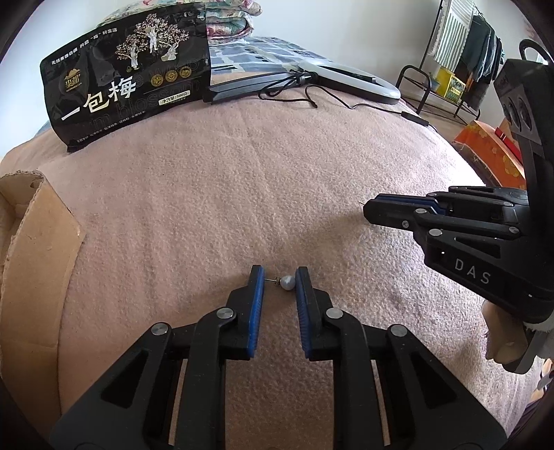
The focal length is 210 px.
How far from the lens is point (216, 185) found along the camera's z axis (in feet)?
0.533

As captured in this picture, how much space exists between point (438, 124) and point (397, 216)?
1988 mm

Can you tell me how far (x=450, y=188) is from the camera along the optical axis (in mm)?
126

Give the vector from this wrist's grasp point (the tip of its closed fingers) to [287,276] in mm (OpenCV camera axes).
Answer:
(5, -1, -12)

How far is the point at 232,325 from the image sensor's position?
0.232 ft

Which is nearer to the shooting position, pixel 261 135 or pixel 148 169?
pixel 148 169

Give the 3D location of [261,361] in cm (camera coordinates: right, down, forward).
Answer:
(-0.9, 7.5, 9.3)

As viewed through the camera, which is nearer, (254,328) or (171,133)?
(254,328)

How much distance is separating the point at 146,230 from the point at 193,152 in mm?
91

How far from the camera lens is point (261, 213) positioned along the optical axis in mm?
152

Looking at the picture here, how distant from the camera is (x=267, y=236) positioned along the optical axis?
14.1cm

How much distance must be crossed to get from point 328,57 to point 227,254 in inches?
69.46

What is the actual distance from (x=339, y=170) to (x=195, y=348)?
18.2 centimetres

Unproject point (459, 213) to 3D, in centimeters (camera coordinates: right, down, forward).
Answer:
(12.8, -0.3, 11.0)

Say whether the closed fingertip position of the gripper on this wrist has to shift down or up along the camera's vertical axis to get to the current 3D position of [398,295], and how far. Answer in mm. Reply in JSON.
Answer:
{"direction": "down", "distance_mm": 18}

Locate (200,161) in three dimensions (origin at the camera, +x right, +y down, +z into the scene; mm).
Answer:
(-70, -51, 178)

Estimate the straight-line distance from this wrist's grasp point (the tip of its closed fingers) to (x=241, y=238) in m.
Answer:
0.033

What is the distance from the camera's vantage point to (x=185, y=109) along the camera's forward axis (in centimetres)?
23.7

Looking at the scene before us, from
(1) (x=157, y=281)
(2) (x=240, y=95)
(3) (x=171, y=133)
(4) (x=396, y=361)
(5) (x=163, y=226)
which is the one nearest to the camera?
(4) (x=396, y=361)

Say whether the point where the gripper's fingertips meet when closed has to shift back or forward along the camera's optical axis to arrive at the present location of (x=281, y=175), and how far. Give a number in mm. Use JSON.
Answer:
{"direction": "forward", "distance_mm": 47}

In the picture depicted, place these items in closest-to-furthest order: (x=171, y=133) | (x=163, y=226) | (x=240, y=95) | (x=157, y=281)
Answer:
(x=157, y=281) → (x=163, y=226) → (x=171, y=133) → (x=240, y=95)

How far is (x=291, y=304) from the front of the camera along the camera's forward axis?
0.376 ft

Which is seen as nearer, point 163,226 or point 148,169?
point 163,226

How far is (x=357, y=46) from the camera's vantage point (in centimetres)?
122.2

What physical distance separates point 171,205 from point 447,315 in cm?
23.1

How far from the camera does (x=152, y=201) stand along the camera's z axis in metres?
0.145

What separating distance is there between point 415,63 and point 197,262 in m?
2.441
